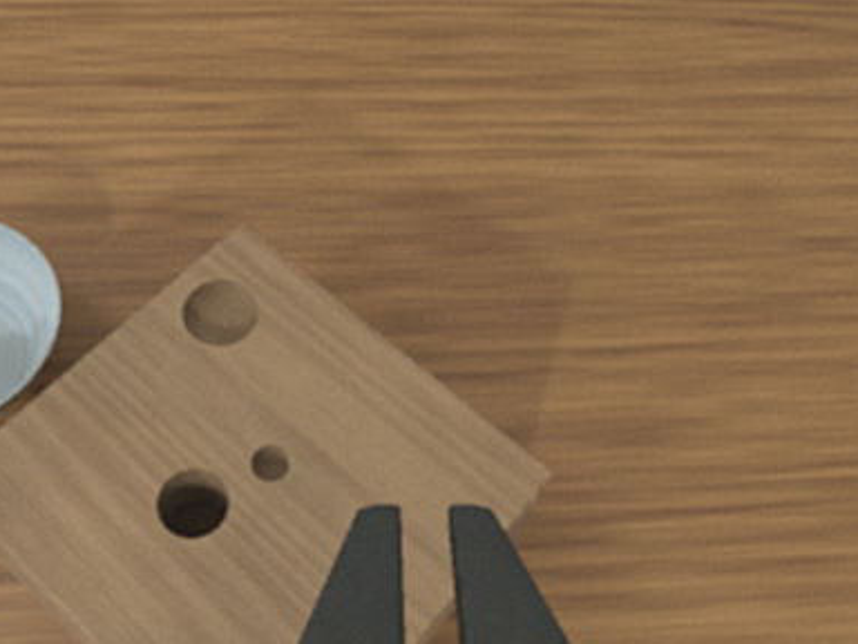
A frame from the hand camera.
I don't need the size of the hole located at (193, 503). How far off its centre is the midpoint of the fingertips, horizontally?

6 centimetres

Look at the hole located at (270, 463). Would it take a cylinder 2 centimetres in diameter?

No

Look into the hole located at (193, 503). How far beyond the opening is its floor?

3 centimetres

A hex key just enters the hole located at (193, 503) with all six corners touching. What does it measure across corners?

2 centimetres

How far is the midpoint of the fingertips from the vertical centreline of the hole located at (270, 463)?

6 centimetres

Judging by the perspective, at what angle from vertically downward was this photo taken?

30°

